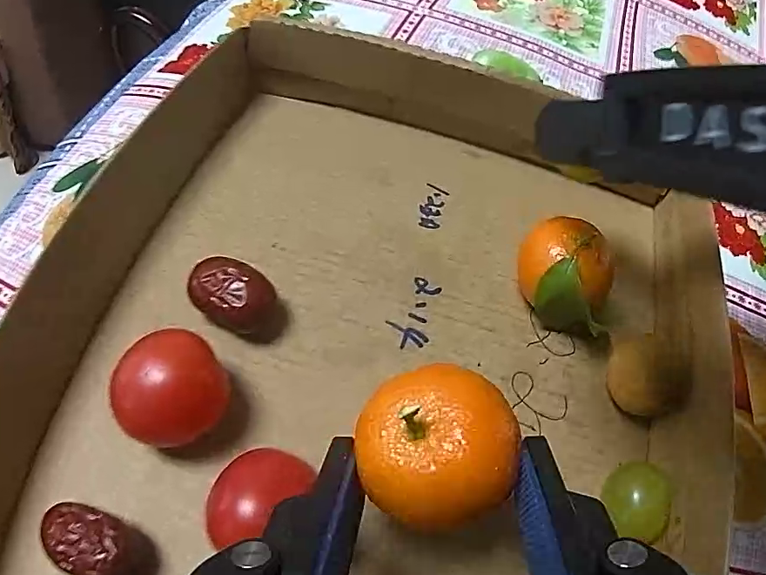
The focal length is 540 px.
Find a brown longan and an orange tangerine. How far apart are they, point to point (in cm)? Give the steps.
Brown longan: pixel (638, 363), depth: about 16.2 cm
Orange tangerine: pixel (435, 445), depth: about 10.3 cm
Offset in the image plane: about 6.5 cm
Depth offset = 16.2 - 10.3 = 5.9 cm
Total distance = sqrt(offset in the image plane^2 + depth offset^2) = sqrt(6.5^2 + 5.9^2) = 8.8 cm
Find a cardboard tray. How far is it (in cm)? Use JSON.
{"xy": [134, 193], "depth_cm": 16.4}
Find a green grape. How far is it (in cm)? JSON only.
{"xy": [635, 499], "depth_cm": 14.1}
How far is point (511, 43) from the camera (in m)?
0.273
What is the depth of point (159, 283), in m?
0.169
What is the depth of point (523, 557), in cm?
14.2
